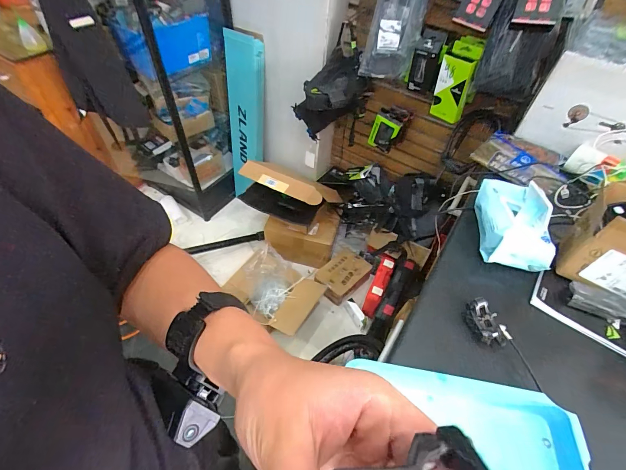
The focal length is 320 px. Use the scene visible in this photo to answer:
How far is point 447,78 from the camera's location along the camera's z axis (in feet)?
3.504

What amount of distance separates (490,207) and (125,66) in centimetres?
139.0

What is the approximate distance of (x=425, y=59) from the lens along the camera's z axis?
109.4cm

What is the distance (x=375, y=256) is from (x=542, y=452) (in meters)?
1.139

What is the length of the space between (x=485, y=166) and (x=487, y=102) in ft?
1.248

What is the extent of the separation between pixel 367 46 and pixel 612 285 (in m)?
0.999

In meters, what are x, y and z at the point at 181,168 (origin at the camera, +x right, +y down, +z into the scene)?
(-0.675, -0.343, 1.665)

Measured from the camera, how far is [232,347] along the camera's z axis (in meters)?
0.213

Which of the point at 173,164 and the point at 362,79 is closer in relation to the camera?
the point at 362,79

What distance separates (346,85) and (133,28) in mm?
746

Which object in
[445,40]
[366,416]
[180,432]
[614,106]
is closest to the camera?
[366,416]

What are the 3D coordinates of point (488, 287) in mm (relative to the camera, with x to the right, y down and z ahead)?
(342, 102, 630)

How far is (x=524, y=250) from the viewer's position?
2.009ft

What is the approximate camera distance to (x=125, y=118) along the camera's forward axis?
1.528 metres

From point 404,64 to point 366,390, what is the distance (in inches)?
47.83

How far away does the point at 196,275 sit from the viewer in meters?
0.300

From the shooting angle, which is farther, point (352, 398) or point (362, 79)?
point (362, 79)

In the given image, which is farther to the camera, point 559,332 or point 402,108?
point 402,108

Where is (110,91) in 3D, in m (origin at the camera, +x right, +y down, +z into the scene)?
(-0.890, -0.629, 1.420)

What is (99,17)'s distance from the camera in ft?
3.659

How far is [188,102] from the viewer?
4.648ft

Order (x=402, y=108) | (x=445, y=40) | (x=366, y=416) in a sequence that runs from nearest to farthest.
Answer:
(x=366, y=416) < (x=445, y=40) < (x=402, y=108)

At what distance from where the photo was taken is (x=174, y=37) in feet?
3.883
